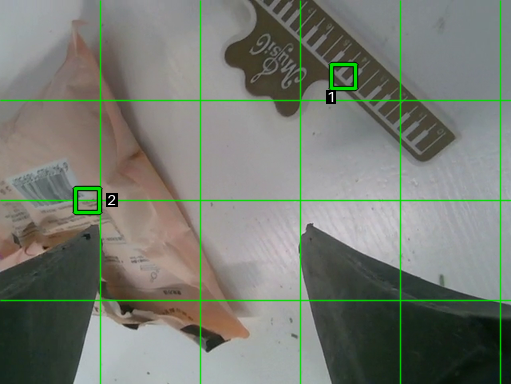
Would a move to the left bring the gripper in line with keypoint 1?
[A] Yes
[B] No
B
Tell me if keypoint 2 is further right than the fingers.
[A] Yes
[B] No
B
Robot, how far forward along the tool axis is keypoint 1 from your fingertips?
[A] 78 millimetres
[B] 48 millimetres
B
